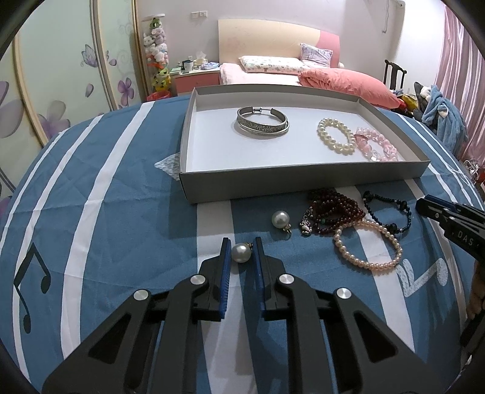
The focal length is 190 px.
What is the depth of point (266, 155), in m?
0.194
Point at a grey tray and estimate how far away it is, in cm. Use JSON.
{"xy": [303, 185], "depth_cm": 15.3}
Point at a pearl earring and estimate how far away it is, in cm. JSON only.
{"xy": [241, 252], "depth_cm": 11.8}
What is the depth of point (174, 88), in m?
1.643
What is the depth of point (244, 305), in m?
0.104
